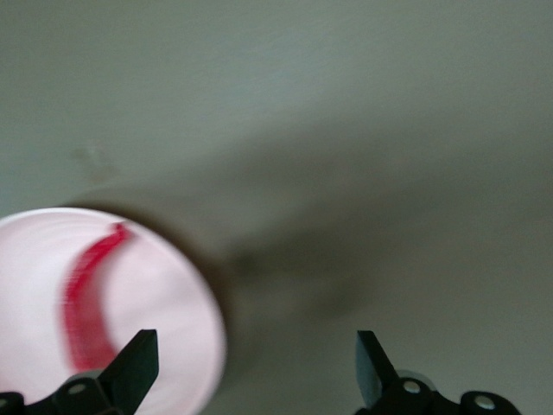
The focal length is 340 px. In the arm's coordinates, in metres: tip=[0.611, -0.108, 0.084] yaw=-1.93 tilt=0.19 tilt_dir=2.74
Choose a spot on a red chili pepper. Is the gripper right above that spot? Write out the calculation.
Red chili pepper: at (91, 349)
Going straight down, the gripper lands at: (266, 261)
Gap right in the image ≈ -0.136 m
Gap up in the image ≈ -0.066 m
Image right, in the arm's axes = (cos(yaw), sin(yaw)) = (cos(-1.93), sin(-1.93)) = (-0.352, -0.936)
Image up, in the arm's axes = (-sin(yaw), cos(yaw)) = (0.936, -0.352)
Move = gap right × image right + gap up × image up = -0.136 × (-0.352, -0.936) + (-0.066) × (0.936, -0.352) = (-0.014, 0.151) m
Target = tip + move = (0.611, -0.108) + (-0.014, 0.151) = (0.597, 0.043) m
Distance to move = √((-0.014)² + 0.151²) = 0.152 m
Lined up (within 0.02 m)? 0.152 ≥ 0.02, so no
